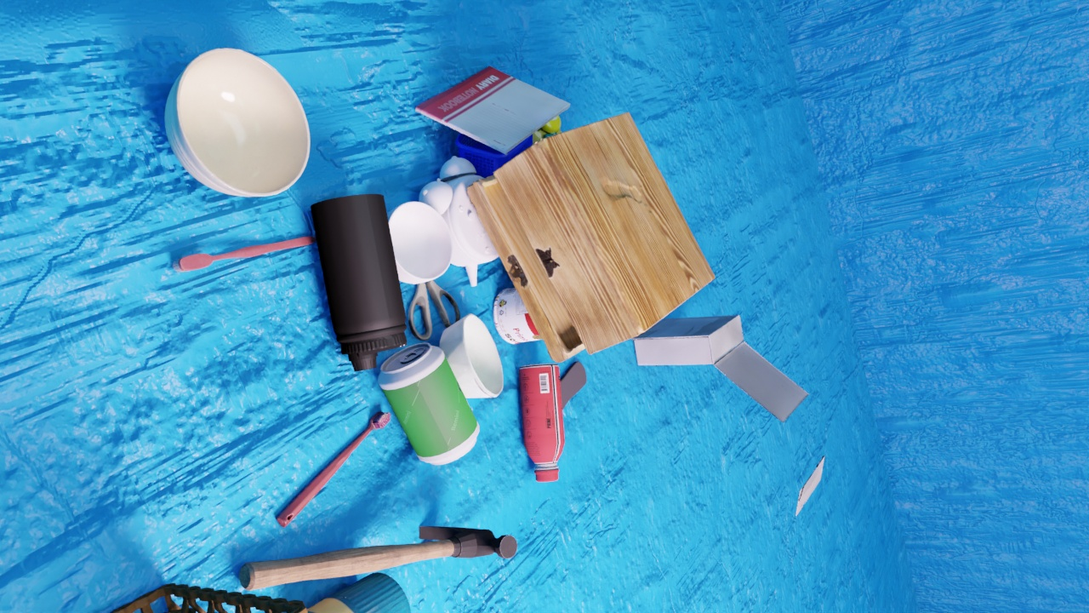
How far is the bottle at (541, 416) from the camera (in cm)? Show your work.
Edges: (537, 365), (546, 482)
Physical size parallel to the image plane ≈ 17.9 cm
Apparent size = sqrt((546 - 537)^2 + (482 - 365)^2) = 117 px
Focal length ≈ 780 px
Depth = focal length * physical size / apparent size = 780 * 17.9 / 117 = 119.3 cm
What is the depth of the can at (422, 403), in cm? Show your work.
Edges: (402, 349), (456, 460)
Physical size parallel to the image plane ≈ 15.6 cm
Apparent size = sqrt((456 - 402)^2 + (460 - 349)^2) = 123 px
Depth = focal length * physical size / apparent size = 780 * 15.6 / 123 = 98.9 cm
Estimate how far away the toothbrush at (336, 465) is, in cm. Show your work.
Edges: (388, 412), (278, 523)
Physical size parallel to the image plane ≈ 18.1 cm
Apparent size = sqrt((388 - 278)^2 + (523 - 412)^2) = 156 px
Depth = focal length * physical size / apparent size = 780 * 18.1 / 156 = 90.5 cm
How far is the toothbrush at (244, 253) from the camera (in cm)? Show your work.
Edges: (175, 266), (313, 238)
Physical size parallel to the image plane ≈ 15.4 cm
Apparent size = sqrt((313 - 175)^2 + (266 - 238)^2) = 141 px
Depth = focal length * physical size / apparent size = 780 * 15.4 / 141 = 85.2 cm
